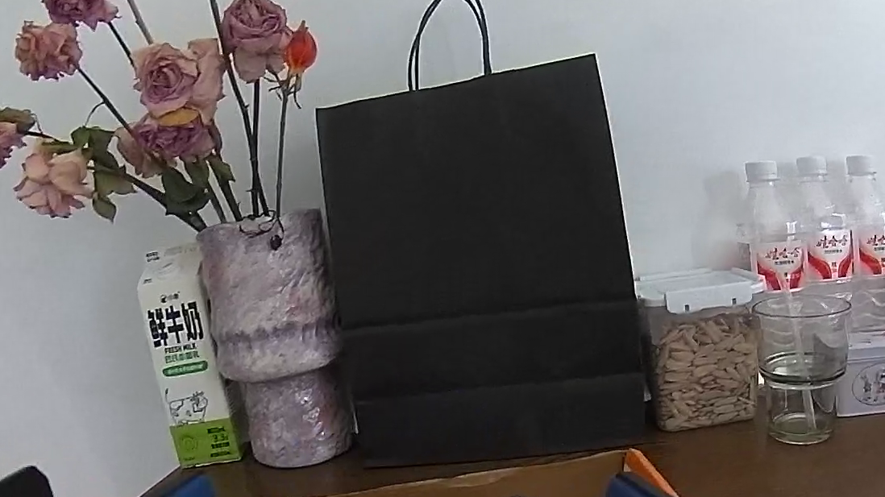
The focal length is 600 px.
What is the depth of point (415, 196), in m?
0.500
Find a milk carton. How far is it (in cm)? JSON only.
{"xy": [171, 295], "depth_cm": 57.7}
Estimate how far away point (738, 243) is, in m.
0.520
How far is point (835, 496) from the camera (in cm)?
32.0
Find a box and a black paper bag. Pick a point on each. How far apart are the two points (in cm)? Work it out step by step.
Box: pixel (878, 354), depth: about 40.2 cm
Black paper bag: pixel (480, 255), depth: about 49.3 cm
Gap in the image plane: about 35.4 cm
Depth gap = 49.3 - 40.2 = 9.1 cm
Total distance = sqrt(gap in the image plane^2 + depth gap^2) = sqrt(35.4^2 + 9.1^2) = 36.6 cm
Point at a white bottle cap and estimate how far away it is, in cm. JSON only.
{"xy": [762, 167], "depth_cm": 48.2}
